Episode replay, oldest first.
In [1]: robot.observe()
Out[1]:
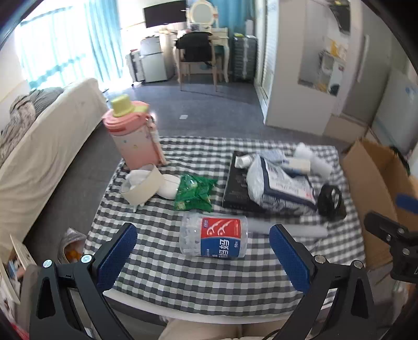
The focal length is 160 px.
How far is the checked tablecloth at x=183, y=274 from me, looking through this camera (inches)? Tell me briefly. 8.4 inches from the camera.
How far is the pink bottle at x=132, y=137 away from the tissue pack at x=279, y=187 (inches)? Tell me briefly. I get 10.1 inches.
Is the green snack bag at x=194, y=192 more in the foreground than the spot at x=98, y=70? yep
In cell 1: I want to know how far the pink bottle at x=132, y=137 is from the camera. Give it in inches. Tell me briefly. The pink bottle at x=132, y=137 sits about 10.6 inches away.
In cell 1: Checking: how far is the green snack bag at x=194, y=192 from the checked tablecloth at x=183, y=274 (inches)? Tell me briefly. About 5.4 inches apart.
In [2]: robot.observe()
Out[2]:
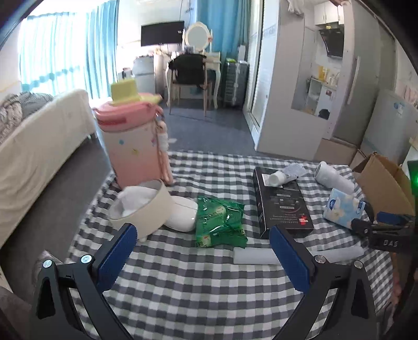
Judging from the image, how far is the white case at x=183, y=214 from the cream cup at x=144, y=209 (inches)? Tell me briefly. Around 2.4 inches, point to point.
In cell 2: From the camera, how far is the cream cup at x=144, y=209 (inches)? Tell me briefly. It's 6.0 inches away.
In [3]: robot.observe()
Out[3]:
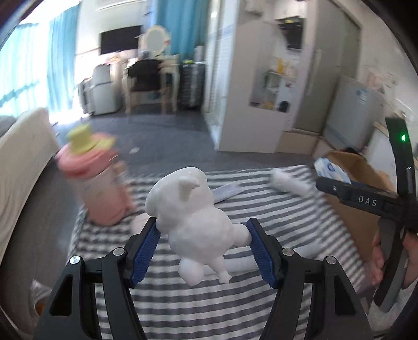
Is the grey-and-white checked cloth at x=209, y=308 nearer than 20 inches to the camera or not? yep
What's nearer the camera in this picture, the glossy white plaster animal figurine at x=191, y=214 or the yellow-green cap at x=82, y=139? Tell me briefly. The glossy white plaster animal figurine, I think.
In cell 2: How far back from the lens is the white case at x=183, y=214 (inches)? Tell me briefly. Depth: 7.9 inches.
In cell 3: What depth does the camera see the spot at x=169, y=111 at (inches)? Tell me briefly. That's 83.3 inches.
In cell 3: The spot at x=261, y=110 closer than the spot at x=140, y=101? yep
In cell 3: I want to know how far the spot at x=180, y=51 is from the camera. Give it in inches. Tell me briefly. It's 73.8 inches away.
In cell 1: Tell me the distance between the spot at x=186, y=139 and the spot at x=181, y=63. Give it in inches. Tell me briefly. Around 69.1 inches.
